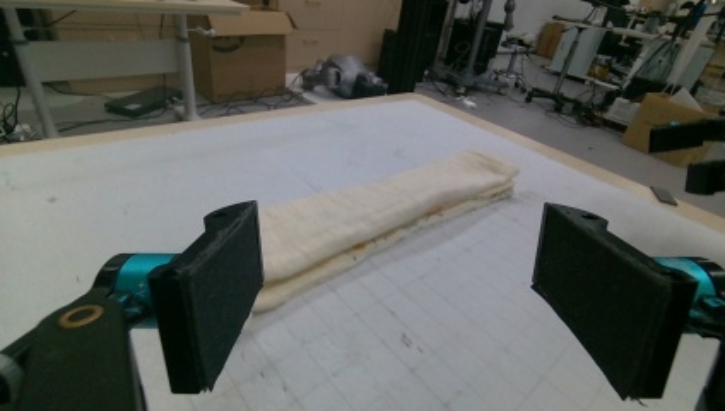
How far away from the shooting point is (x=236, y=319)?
0.279 feet

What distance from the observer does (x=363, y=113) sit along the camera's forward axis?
548 mm

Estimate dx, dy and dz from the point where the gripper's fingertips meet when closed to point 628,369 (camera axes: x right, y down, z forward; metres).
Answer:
(0.041, 0.024, -0.043)

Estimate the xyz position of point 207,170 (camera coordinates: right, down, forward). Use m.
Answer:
(-0.148, -0.034, 0.354)

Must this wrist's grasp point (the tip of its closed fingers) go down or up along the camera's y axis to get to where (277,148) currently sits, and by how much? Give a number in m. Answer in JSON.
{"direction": "up", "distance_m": 0.072}

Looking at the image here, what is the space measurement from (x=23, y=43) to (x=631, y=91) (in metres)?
3.79

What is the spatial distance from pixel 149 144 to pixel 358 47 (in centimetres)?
299.0

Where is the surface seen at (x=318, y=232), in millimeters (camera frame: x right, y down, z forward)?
(-30, 18, 258)

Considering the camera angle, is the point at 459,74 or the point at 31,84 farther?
the point at 459,74

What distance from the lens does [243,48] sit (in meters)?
2.24

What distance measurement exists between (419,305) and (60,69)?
1840 millimetres

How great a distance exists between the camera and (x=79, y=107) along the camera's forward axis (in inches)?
78.42

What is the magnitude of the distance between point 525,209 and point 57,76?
1837mm

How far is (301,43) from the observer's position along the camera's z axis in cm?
275.6

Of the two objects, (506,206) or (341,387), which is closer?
(341,387)

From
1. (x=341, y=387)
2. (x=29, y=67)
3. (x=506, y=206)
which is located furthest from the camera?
(x=29, y=67)

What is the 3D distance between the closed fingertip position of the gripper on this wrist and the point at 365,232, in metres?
0.16

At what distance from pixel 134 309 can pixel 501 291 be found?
0.805 ft

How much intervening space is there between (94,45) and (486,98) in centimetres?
275.6

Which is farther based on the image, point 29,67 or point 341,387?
point 29,67

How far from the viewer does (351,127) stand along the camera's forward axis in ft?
1.62

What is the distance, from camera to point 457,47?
347.1 cm

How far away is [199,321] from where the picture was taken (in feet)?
0.22

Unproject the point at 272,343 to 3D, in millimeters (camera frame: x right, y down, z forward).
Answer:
(-50, 76, 206)

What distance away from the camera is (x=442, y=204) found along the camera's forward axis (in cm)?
32.6

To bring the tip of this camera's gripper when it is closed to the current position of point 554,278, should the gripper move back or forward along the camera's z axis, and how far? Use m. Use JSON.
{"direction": "back", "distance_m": 0.018}

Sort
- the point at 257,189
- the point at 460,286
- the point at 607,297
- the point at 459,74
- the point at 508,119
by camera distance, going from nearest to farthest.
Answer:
the point at 607,297 → the point at 460,286 → the point at 257,189 → the point at 508,119 → the point at 459,74
